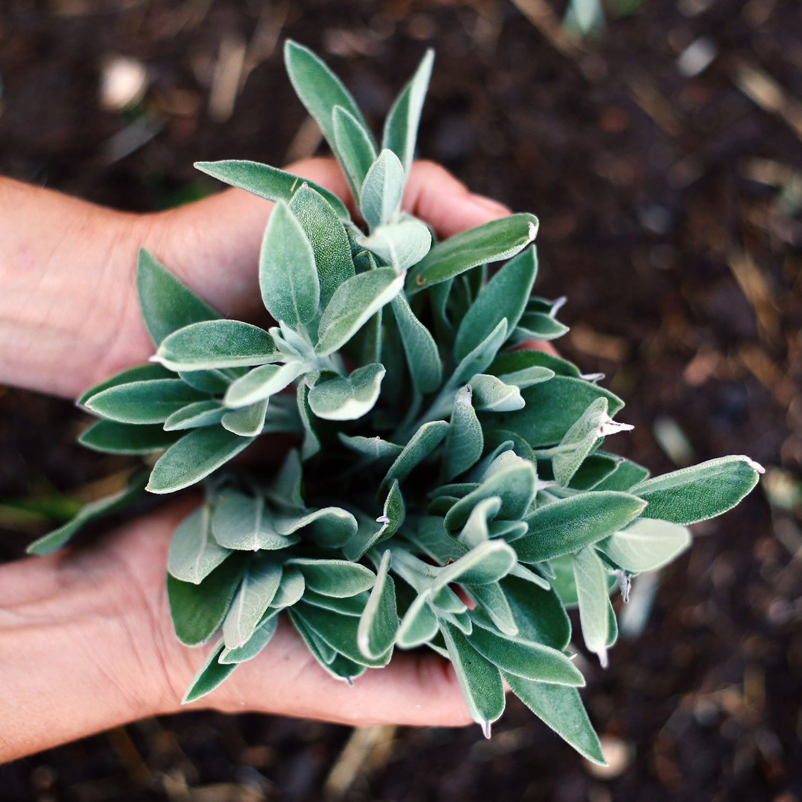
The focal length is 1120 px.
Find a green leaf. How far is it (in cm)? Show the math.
Pixel: (267, 181)
Edges: (195, 162), (344, 204)
Size in pixels = sqrt((344 - 195)**2 + (204 - 162)**2) = 155 px
Physical size ~ 4.7 cm
Distance = focal length * physical size / size in pixels = 1120 * 4.7 / 155 = 34.0 cm
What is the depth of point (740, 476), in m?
0.32
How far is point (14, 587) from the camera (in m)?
0.45
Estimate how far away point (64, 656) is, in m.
0.42
